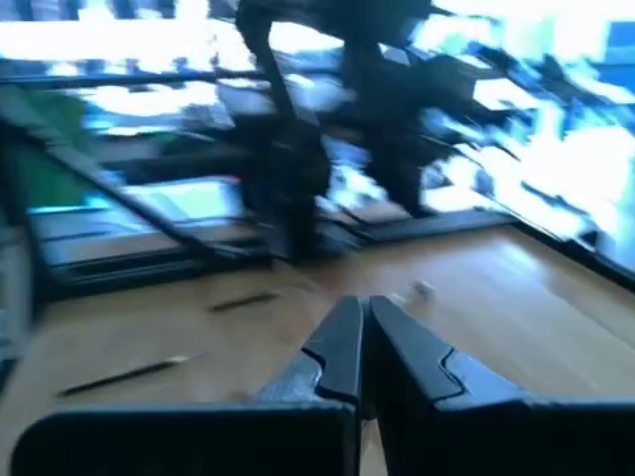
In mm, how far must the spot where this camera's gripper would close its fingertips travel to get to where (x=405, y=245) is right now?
605

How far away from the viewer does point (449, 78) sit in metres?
0.371

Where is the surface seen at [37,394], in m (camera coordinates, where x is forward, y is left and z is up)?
(0.423, 0.274, -0.154)

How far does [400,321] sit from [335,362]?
0.078 ft

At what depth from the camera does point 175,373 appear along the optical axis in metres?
0.444

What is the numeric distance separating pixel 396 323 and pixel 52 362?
0.497 m

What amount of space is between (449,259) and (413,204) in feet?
0.932

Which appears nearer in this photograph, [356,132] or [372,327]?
[372,327]

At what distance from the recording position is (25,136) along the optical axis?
493 mm

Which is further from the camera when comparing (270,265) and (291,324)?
(270,265)

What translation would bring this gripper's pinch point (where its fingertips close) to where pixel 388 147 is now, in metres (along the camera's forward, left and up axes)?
(0.277, -0.051, 0.101)

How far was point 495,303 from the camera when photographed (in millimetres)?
540

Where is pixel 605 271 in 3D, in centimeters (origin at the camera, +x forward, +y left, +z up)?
(59.3, -40.7, -4.8)

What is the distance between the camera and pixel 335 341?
78mm

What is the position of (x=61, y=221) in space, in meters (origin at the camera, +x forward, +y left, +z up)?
(0.600, 0.354, 0.023)

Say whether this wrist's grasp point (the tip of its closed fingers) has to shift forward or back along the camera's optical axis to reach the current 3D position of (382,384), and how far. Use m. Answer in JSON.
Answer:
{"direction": "back", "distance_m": 0.025}

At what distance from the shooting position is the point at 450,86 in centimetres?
37.7

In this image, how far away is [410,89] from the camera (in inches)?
15.04

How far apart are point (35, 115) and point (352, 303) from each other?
0.554 m

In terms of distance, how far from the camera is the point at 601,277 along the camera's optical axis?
0.588m

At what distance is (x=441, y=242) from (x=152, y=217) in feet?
1.455

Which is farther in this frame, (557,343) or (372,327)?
(557,343)

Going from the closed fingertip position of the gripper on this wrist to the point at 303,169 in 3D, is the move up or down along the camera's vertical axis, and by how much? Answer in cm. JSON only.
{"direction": "up", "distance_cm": 11.3}

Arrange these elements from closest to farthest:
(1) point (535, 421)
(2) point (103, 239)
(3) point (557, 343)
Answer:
(1) point (535, 421)
(3) point (557, 343)
(2) point (103, 239)

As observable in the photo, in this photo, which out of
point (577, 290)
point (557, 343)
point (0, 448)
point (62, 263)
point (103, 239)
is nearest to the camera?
point (0, 448)

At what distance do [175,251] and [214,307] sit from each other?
6.11 inches

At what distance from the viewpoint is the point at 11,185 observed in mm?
514
